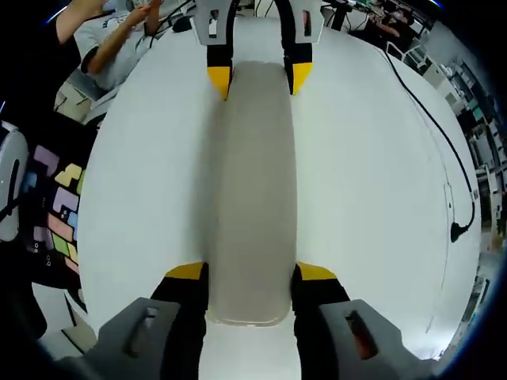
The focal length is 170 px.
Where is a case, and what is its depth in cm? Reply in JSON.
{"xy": [253, 182], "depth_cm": 10.6}
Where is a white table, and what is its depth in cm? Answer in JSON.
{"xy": [372, 206], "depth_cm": 13.2}
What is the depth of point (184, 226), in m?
0.128
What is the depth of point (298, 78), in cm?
13.8
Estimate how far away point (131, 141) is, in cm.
15.0
